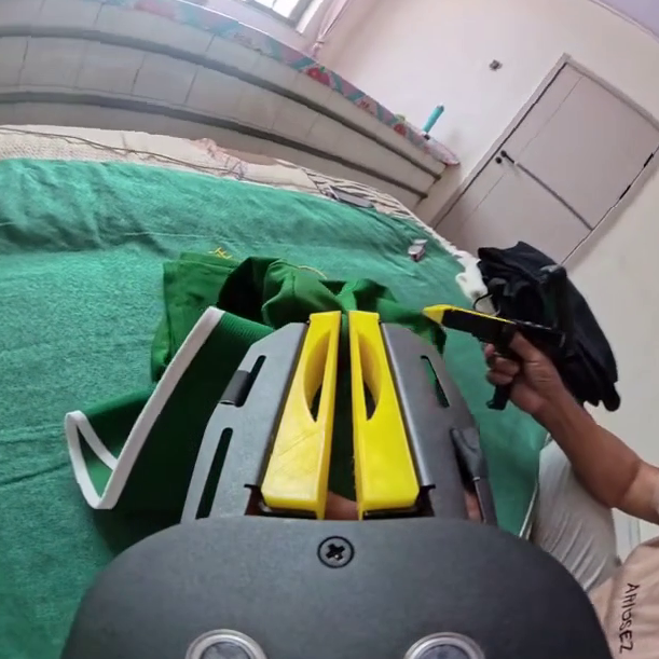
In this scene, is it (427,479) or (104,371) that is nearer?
(427,479)

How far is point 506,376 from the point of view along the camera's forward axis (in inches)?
14.11

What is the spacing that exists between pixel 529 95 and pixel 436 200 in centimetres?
143.5

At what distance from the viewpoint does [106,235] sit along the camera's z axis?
0.332m

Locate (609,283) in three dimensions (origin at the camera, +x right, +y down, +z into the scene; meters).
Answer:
(2.382, -0.377, 1.883)

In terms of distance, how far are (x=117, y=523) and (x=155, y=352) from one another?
0.159m

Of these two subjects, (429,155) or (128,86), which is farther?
(429,155)

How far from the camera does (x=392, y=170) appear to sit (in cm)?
227.5

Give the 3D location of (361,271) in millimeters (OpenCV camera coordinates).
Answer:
(67, -122, 628)

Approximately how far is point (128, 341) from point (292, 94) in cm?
159.0

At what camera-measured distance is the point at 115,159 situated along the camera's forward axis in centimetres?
44.9

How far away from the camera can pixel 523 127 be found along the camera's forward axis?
203.4cm

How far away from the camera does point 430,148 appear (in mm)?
2272

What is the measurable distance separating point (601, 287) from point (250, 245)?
9.397 feet

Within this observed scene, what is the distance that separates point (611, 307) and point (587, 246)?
0.576m

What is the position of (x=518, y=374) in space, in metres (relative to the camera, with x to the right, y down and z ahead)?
(0.252, 0.063, 0.357)

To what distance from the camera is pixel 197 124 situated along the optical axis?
116.4 centimetres

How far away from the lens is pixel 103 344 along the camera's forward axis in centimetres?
24.6

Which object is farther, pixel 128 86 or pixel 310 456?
pixel 128 86

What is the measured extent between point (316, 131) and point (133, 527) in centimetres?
192.4

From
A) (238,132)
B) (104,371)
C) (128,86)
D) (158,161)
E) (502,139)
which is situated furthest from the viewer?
(502,139)

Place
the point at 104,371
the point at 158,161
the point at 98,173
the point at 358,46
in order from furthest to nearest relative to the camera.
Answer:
the point at 358,46 > the point at 158,161 > the point at 98,173 > the point at 104,371

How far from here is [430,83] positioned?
8.049 ft
